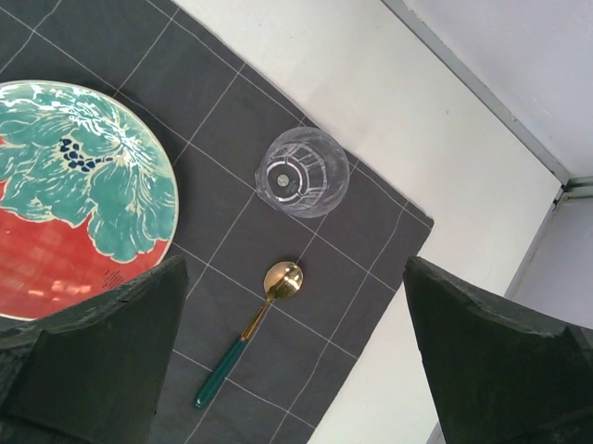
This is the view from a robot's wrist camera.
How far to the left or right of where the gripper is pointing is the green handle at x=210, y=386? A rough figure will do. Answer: Best guess: 0.09 meters left.
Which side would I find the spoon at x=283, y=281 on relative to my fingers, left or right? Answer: Hmm, left.
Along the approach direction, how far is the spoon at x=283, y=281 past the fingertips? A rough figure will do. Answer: 0.12 meters more.
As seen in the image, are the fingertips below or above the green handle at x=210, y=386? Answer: The fingertips appear above the green handle at x=210, y=386 in the image.
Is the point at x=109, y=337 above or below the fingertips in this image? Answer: In the image, the point at x=109, y=337 is below the fingertips.
